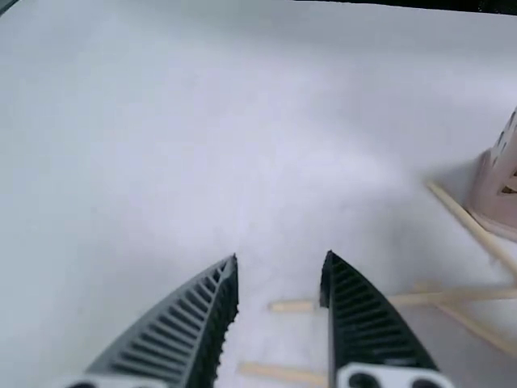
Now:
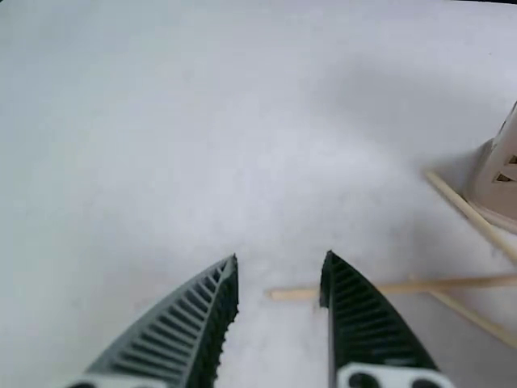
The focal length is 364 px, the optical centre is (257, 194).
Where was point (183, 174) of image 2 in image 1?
[184, 178]
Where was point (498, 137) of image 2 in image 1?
[498, 148]
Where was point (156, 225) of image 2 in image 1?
[156, 229]
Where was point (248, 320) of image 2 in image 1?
[249, 325]
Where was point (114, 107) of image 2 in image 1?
[114, 111]
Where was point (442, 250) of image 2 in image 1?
[442, 259]
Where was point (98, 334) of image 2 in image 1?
[96, 339]
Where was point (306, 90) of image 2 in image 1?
[307, 98]
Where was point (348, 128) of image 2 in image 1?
[349, 137]
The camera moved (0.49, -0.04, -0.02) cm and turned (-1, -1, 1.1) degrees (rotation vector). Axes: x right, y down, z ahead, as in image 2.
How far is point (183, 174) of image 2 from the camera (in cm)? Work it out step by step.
Same point in image 1: (184, 178)
Lens distortion: small
Without the rotation = (184, 178) rotated by (1, 1, -1.1) degrees = (190, 173)
Shift in x = 190 − 183 = 7 px, too small to triangulate
Depth by eye ≈ 26.0 cm
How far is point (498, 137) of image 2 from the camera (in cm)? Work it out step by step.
Same point in image 1: (498, 148)
Lens distortion: small
Without the rotation = (498, 148) rotated by (1, 1, -1.1) degrees = (507, 136)
Shift in x = 507 − 498 = 9 px, too small to triangulate
Depth by eye ≈ 19.1 cm
